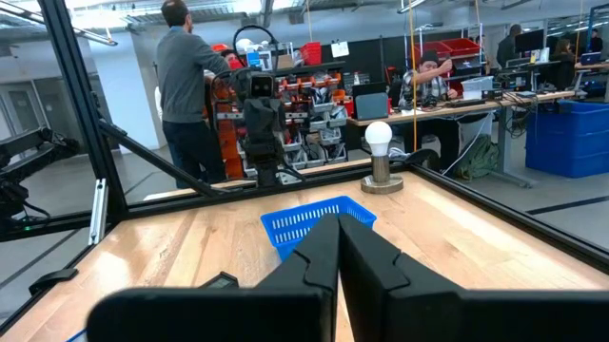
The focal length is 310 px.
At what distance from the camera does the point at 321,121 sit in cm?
234.9

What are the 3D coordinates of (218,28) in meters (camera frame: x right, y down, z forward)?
(-1.356, -2.197, 4.615)

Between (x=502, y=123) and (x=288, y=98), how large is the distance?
212.5 cm

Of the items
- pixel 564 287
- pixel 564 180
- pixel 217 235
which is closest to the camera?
pixel 564 287

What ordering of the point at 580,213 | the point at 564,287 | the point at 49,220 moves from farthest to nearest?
1. the point at 580,213
2. the point at 49,220
3. the point at 564,287

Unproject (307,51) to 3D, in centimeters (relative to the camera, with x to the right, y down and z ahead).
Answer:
(0.5, -90.9, 229.8)

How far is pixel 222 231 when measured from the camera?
0.60 m

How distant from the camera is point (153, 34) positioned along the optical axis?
15.323 ft

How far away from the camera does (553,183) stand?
8.836ft

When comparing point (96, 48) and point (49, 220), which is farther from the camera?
point (96, 48)

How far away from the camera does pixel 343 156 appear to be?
250.6cm

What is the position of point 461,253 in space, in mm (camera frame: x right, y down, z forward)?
(221, 117, 434)

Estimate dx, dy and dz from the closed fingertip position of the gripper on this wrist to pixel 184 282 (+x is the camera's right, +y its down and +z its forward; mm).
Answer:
(-194, 147, 342)

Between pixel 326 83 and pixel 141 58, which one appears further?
pixel 141 58

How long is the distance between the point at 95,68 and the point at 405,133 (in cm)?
473.7

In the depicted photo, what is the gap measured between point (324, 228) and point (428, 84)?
285.4cm

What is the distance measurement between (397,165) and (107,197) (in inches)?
28.48

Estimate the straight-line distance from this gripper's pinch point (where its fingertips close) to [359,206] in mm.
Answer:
406

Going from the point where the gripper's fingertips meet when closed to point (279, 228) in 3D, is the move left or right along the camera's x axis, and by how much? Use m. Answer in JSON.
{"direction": "left", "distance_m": 0.058}

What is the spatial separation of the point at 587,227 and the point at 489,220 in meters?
2.15

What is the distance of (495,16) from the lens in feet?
14.26

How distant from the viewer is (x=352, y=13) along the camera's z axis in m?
4.58

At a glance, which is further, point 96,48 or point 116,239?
point 96,48

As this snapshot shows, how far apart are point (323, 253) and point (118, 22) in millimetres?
5646

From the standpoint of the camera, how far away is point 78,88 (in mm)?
645

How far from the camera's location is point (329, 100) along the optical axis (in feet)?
7.72

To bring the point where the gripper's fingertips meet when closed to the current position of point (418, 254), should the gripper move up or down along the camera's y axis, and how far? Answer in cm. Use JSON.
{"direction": "down", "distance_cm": 10.3}
